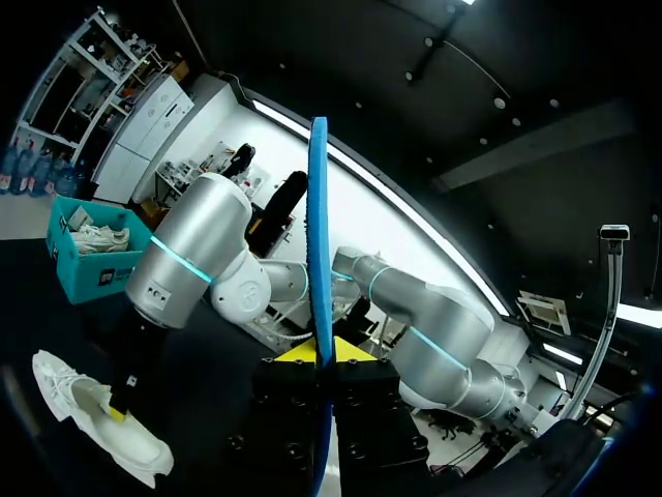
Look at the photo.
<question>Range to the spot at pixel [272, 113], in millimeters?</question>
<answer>2668 millimeters</answer>
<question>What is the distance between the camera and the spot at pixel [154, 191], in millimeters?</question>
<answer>2562 millimeters</answer>
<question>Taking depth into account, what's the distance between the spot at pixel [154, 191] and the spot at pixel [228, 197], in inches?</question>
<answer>144.3 inches</answer>
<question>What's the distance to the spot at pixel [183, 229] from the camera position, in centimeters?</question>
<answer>19.8 centimeters</answer>
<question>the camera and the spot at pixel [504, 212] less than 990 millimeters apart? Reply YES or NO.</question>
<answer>NO</answer>
